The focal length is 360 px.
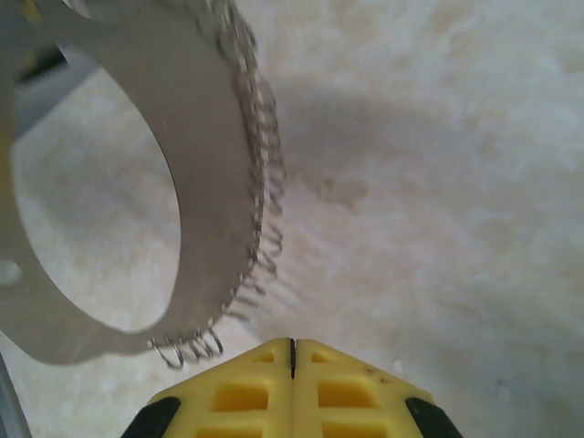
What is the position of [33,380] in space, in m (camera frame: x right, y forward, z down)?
(-0.206, 0.282, 0.125)

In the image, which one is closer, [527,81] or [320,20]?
[527,81]

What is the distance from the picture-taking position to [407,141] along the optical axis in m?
0.28

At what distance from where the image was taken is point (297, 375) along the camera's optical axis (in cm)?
7.1

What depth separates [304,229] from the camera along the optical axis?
0.27m

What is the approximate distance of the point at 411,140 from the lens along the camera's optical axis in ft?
0.91

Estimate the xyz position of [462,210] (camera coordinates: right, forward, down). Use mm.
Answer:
(110, 232, -8)

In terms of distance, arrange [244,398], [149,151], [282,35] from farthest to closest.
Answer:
1. [282,35]
2. [149,151]
3. [244,398]

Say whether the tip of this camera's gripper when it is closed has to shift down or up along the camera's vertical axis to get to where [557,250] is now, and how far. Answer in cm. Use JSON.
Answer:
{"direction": "up", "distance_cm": 2.0}

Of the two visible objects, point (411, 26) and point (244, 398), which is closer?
point (244, 398)

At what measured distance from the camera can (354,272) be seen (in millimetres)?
236

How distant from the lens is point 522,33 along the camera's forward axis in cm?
29.5

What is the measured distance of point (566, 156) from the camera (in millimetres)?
227

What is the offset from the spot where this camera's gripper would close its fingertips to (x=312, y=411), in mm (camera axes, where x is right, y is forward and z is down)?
(3, -33, -4)

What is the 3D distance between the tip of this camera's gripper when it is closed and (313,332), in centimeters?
13.5

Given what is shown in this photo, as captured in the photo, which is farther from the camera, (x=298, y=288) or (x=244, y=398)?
(x=298, y=288)

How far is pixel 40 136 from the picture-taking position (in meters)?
0.52

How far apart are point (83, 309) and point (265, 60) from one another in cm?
31.8

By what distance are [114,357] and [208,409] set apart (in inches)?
9.66

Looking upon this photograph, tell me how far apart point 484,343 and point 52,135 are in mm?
576

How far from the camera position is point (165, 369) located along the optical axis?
0.25 meters

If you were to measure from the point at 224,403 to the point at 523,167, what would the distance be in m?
0.24

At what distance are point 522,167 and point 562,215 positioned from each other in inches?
1.63

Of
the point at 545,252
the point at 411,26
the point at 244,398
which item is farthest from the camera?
the point at 411,26

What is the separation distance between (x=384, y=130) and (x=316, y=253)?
0.12m

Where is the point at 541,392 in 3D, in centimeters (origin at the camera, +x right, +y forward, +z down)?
(11.9, 17.0, 8.1)

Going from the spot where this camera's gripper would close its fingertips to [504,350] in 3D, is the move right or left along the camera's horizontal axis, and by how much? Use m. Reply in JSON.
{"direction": "right", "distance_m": 0.109}
